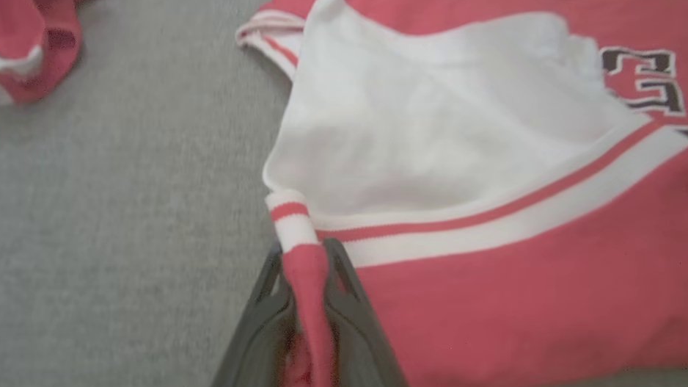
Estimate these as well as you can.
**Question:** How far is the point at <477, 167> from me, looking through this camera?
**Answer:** 0.125 m.

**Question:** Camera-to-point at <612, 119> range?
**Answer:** 0.138 m.

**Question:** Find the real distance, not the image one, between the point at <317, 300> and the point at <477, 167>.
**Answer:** 0.075 m.

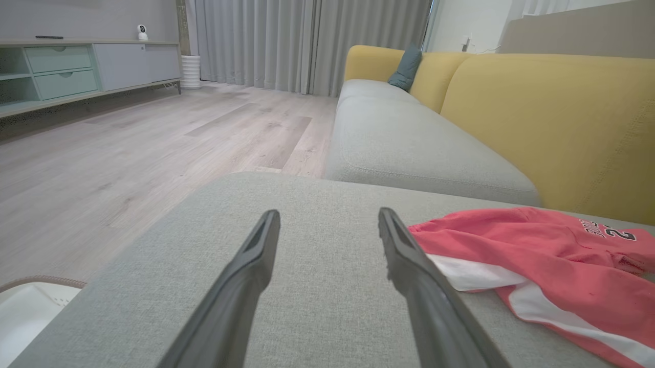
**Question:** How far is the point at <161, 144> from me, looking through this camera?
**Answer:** 1.434 m.

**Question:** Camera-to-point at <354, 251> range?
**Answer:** 0.290 m.

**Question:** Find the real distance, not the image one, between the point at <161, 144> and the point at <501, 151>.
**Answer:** 1.685 m.

